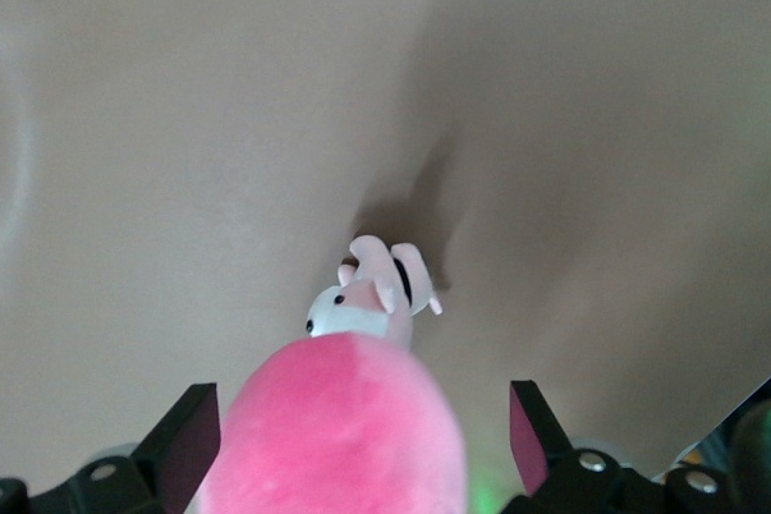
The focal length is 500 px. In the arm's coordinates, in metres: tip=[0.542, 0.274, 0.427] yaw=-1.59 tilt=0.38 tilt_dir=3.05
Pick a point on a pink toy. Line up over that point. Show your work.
Pink toy: pixel (336, 425)
Where the gripper would land: (392, 77)
Error right in the picture ≈ -0.015 m
Error up in the picture ≈ -0.046 m
Picture right, in the arm's axes = (cos(yaw), sin(yaw)) = (cos(-1.59), sin(-1.59)) = (-0.019, -1.000)
Picture up, in the arm's axes = (-sin(yaw), cos(yaw)) = (1.000, -0.019)
Move = error right × picture right + error up × picture up = -0.015 × (-0.019, -1.000) + (-0.046) × (1.000, -0.019) = (-0.046, 0.016) m
Target = tip + move = (0.542, 0.274) + (-0.046, 0.016) = (0.496, 0.290) m
Distance to move = √((-0.046)² + 0.016²) = 0.049 m
Lined up before moving (within 0.02 m)? 0.049 ≥ 0.02, so no
